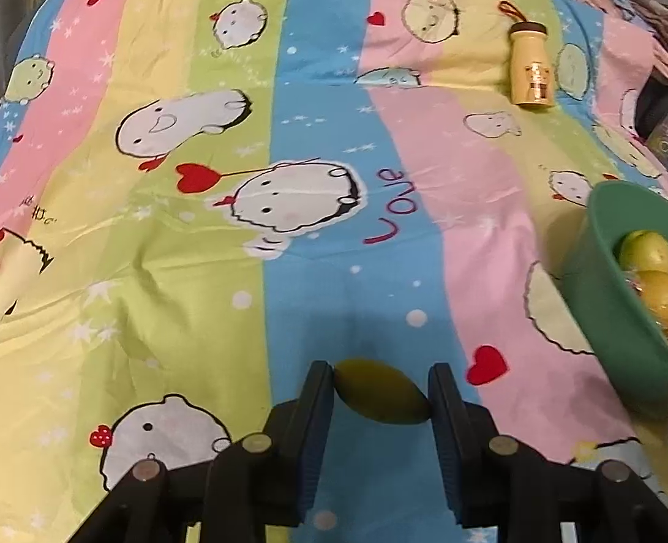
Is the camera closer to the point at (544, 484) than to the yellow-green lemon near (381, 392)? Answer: yes
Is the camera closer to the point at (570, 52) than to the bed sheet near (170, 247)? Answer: no
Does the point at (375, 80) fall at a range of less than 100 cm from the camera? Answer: yes
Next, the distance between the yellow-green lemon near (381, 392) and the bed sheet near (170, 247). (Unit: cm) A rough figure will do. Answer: about 19 cm
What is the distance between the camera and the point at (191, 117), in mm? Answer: about 385 mm
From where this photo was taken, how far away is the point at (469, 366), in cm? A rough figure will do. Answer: about 22 cm
